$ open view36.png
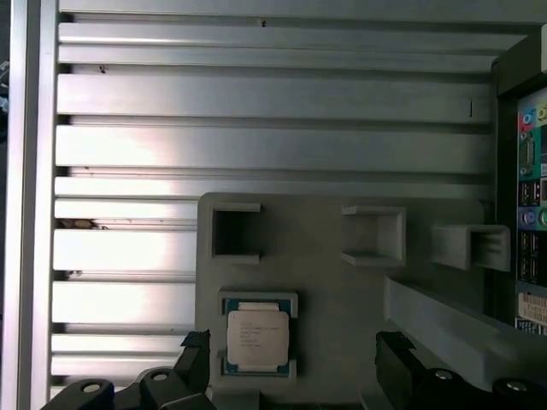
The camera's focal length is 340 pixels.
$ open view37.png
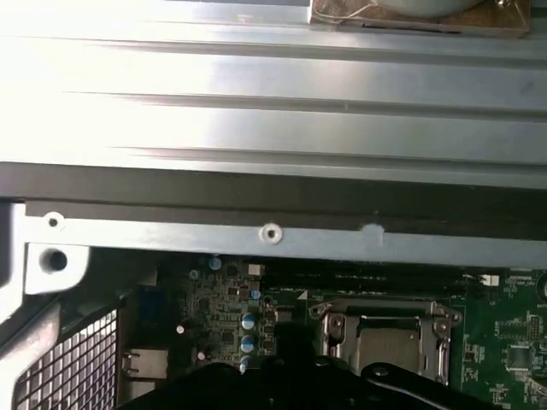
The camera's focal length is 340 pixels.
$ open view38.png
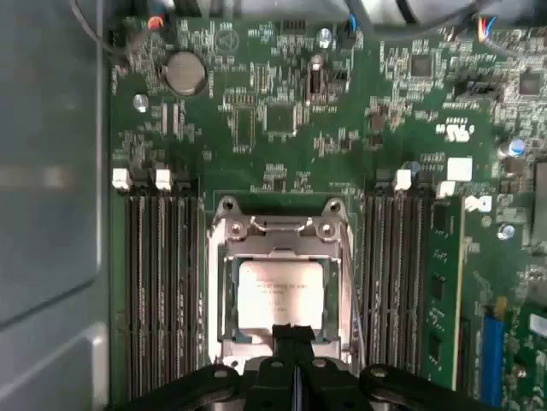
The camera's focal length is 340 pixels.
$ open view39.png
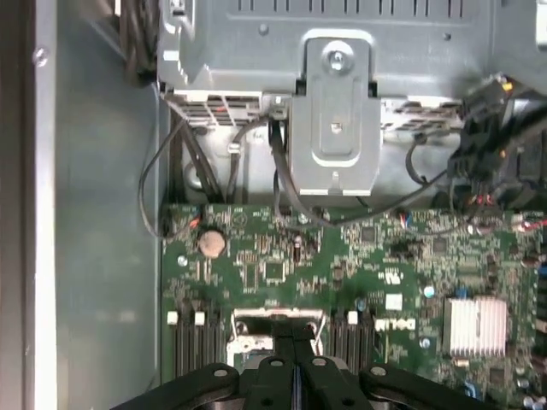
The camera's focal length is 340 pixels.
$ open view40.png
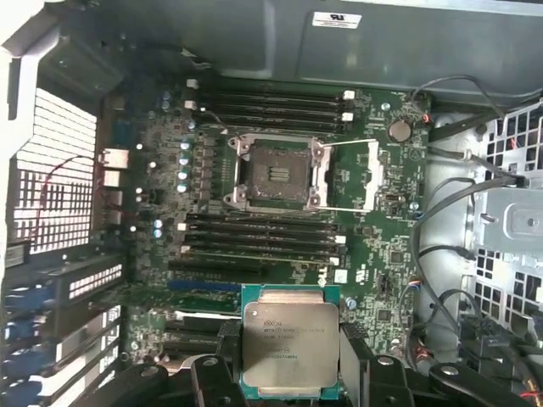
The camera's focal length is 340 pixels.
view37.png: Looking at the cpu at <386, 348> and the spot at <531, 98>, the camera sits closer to the cpu at <386, 348>.
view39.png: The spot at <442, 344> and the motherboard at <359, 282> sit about 86mm from each other.
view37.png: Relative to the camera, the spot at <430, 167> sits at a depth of 258mm.
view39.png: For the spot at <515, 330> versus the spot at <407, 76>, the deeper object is the spot at <515, 330>.
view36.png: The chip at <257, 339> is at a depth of 235mm.
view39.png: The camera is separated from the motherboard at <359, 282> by 271mm.
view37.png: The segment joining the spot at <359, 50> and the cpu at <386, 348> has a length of 212mm.
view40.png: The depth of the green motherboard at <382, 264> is 332mm.
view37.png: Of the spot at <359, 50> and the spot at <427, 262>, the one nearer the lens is the spot at <427, 262>.
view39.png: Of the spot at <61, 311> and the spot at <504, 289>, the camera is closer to the spot at <61, 311>.
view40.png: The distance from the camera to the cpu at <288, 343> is 147mm.
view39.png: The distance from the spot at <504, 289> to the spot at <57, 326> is 308mm.
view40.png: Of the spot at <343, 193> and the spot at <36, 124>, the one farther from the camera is the spot at <343, 193>.
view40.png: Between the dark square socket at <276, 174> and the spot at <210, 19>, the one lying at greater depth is the dark square socket at <276, 174>.
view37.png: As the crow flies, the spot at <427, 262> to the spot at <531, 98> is 254mm.
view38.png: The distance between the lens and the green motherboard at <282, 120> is 198mm.
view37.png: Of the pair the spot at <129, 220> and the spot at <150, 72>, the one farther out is the spot at <150, 72>.
